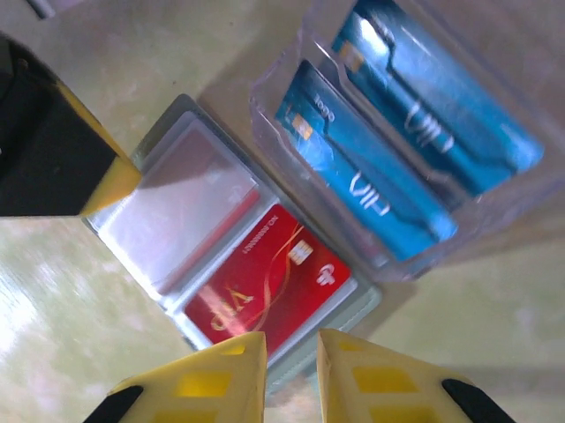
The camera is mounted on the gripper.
Which way must the case at column 216, row 244 move to reach the blue credit card at column 357, row 165, left or right?
A. right
B. left
Answer: A
quick one: in the image, would the blue credit card at column 357, row 165 go down or up to get to the red credit card at column 281, row 273?
A. up
B. down
Answer: B
Compared to the case at column 216, row 244, which way vertically is the blue credit card at column 357, row 165 in the image, down or up?
A. up
B. down
Answer: A
